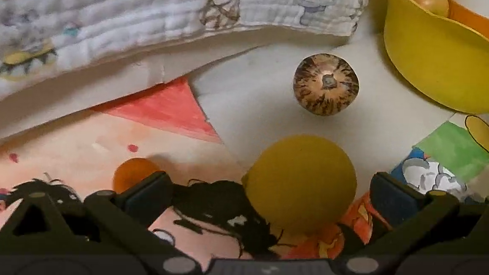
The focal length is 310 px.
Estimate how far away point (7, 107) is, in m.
0.137
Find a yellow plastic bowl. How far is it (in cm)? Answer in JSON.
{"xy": [449, 62], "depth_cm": 23.6}
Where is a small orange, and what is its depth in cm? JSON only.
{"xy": [133, 170], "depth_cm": 16.6}
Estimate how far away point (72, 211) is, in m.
0.083
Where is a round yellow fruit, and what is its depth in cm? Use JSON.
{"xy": [301, 184], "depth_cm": 15.6}
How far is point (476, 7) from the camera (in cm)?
23.1
